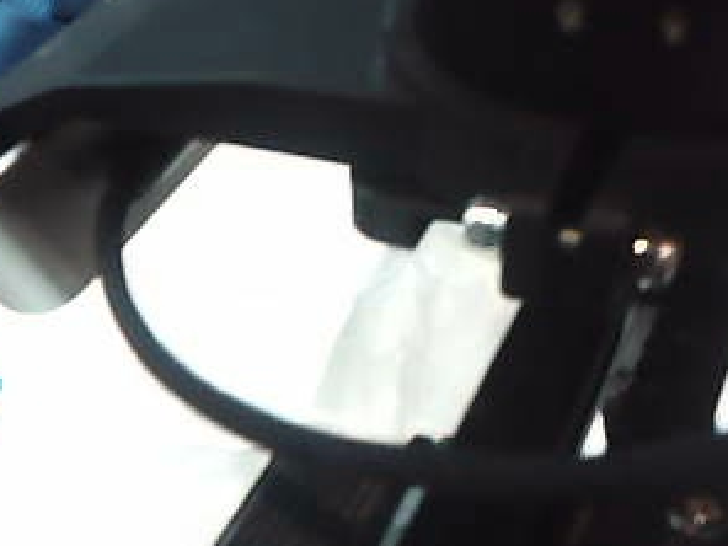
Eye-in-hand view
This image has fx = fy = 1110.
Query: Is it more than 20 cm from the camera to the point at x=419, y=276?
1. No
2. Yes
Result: 2. Yes
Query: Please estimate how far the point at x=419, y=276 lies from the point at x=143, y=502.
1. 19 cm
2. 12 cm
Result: 2. 12 cm
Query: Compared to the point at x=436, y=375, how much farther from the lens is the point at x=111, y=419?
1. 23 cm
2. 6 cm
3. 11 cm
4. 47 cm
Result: 2. 6 cm
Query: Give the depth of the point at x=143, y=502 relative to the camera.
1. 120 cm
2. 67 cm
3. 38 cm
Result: 3. 38 cm
